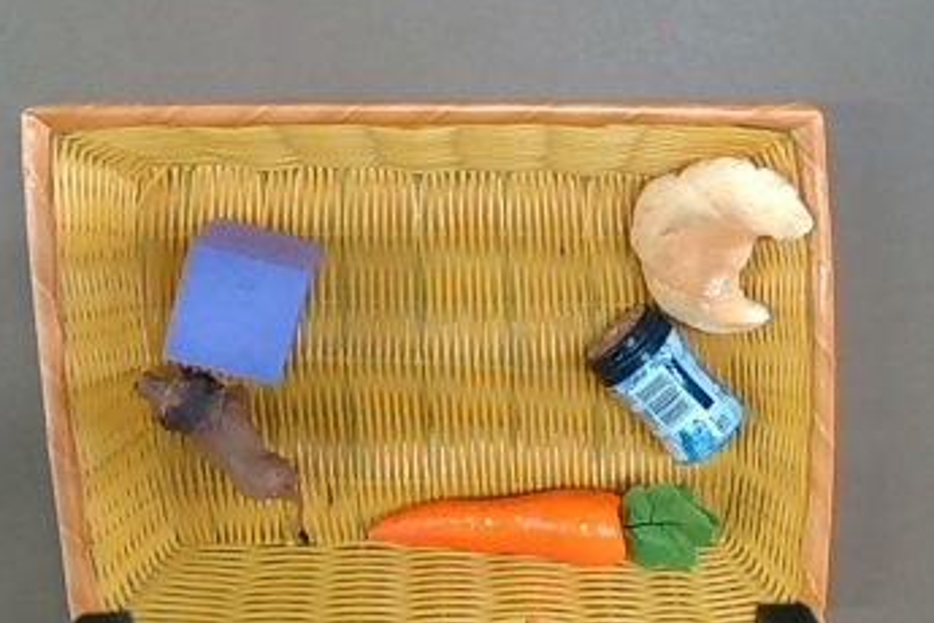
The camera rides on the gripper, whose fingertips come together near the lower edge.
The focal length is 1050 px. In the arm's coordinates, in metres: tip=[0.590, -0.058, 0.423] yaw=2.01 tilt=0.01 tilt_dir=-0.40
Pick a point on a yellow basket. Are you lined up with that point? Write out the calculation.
Yellow basket: at (437, 142)
Where the gripper would land: (497, 257)
Gap right in the image: about -0.029 m
Gap up in the image: about 0.065 m
Image right, in the arm's axes = (cos(yaw), sin(yaw)) = (cos(2.01), sin(2.01)) = (-0.425, 0.905)
Image up, in the arm's axes = (-sin(yaw), cos(yaw)) = (-0.905, -0.425)
Move = gap right * image right + gap up * image up = -0.029 * (-0.425, 0.905) + 0.065 * (-0.905, -0.425) = (-0.046, -0.054) m
New position = tip + move = (0.590, -0.058) + (-0.046, -0.054) = (0.544, -0.112) m
Distance to move = sqrt((-0.046)^2 + (-0.054)^2) = 0.071 m
Lined up (within 0.02 m)? 0.071 >= 0.02, so no
